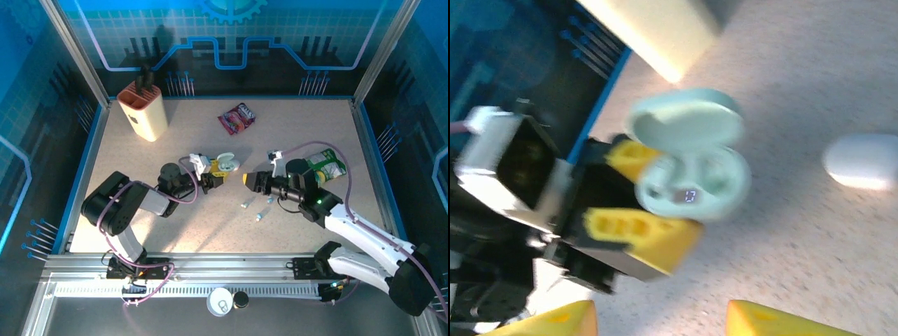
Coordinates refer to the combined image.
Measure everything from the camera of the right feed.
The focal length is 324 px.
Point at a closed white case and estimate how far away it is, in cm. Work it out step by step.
Location: (867, 159)
Opposite edges: (867, 133), (867, 188)
Size in pixels = 188 - 133 = 55 px
Physical size: about 4.4 cm
Distance from the camera = focal length * physical size / size in pixels = 324 * 4.4 / 55 = 25.9 cm
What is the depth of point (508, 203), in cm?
17.4
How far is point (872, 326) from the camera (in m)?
0.222
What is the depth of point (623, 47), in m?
0.796
